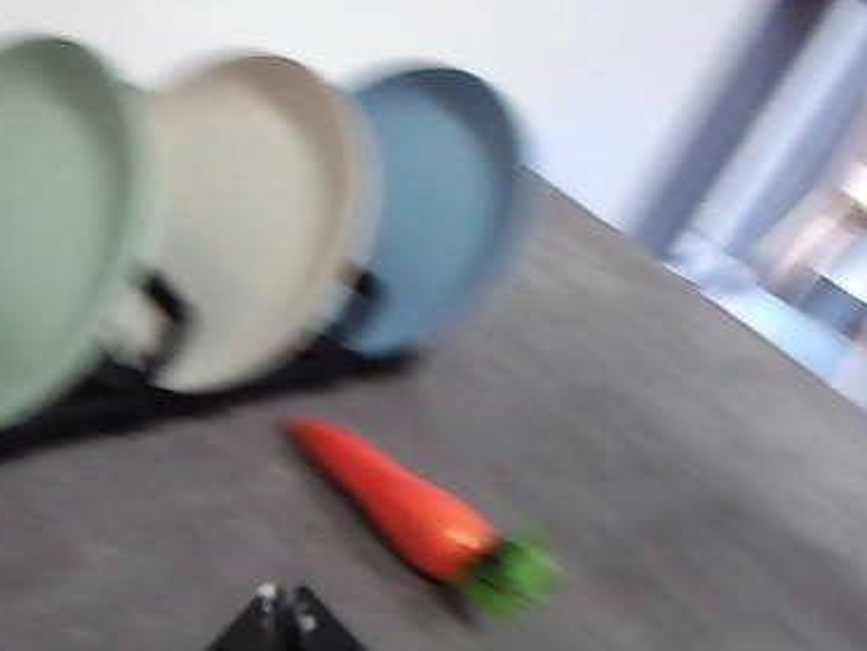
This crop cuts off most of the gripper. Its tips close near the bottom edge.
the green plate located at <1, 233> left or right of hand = left
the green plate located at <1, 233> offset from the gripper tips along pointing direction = 0.42 m
